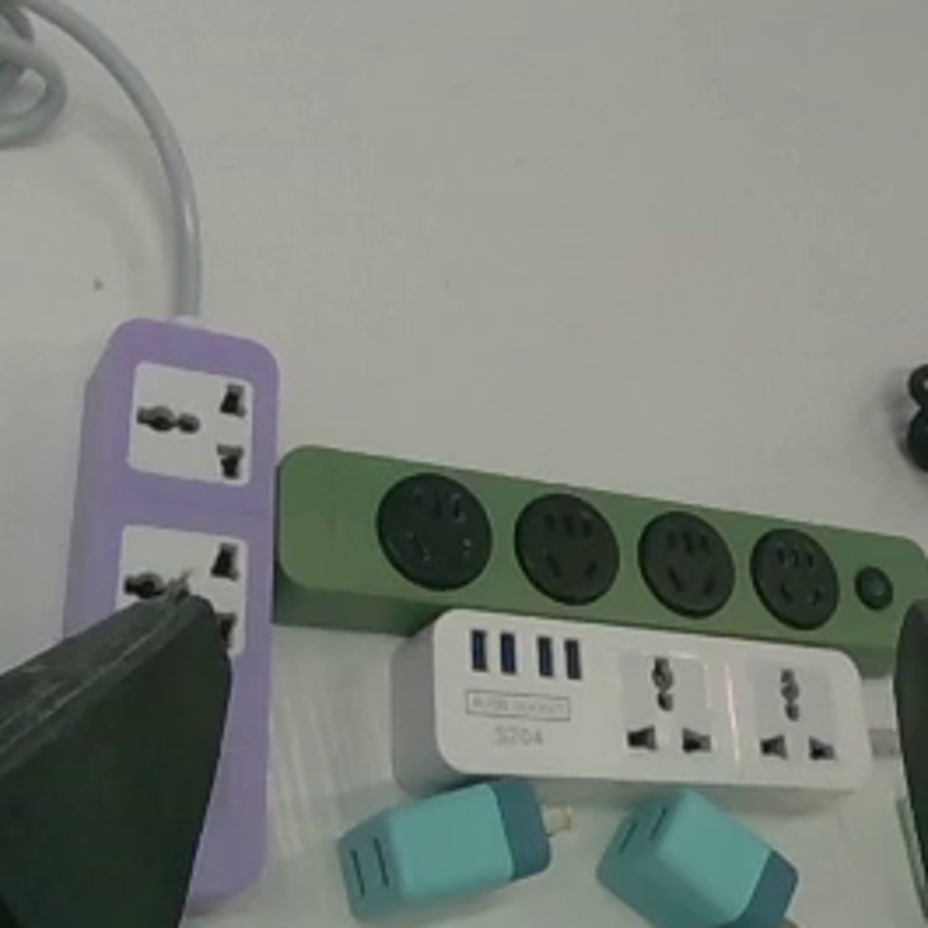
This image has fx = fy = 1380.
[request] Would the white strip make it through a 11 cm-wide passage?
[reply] Yes
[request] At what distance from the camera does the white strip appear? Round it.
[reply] About 42 cm
